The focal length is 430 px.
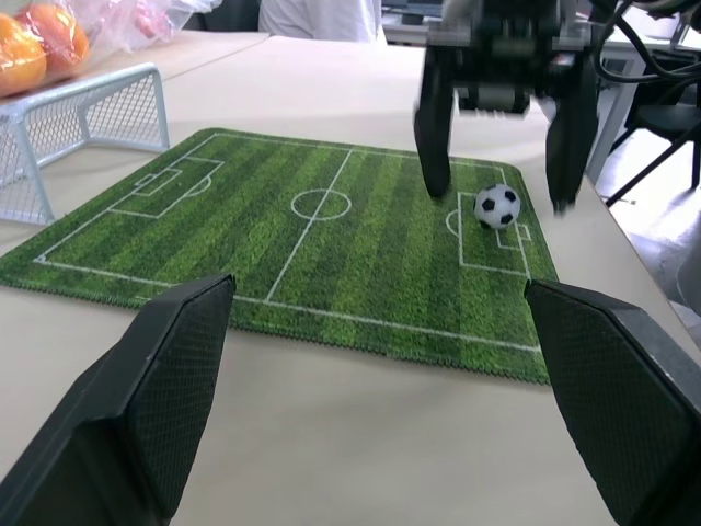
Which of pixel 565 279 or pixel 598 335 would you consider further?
pixel 565 279

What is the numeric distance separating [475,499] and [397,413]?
3.1 centimetres

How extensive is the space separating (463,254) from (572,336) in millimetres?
117

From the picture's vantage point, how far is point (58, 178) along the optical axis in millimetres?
253

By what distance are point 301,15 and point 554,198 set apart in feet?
3.504

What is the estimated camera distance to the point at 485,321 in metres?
0.162

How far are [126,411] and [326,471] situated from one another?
0.070 metres

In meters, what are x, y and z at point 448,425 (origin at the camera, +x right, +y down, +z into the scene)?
(0.029, 0.047, 0.126)

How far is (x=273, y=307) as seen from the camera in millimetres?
164

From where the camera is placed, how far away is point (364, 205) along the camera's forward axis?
23.5 cm

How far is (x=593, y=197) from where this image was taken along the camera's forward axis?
10.19 inches

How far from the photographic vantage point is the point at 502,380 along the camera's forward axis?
5.52 inches

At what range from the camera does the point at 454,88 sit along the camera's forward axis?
203mm

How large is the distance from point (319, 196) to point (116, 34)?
0.435 m

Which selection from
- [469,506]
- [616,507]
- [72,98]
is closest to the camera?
[616,507]

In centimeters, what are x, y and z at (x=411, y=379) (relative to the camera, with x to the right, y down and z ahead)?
(2.0, 3.7, 14.0)

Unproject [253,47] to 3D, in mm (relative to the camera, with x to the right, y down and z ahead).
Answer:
(-146, -330, 649)

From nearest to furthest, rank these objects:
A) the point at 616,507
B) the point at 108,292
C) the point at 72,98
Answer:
the point at 616,507
the point at 108,292
the point at 72,98

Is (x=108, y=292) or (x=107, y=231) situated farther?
(x=107, y=231)

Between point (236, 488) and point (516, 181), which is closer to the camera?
point (236, 488)

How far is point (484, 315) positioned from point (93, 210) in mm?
196

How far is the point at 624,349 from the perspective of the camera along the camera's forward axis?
6.8cm

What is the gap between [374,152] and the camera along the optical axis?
0.989ft
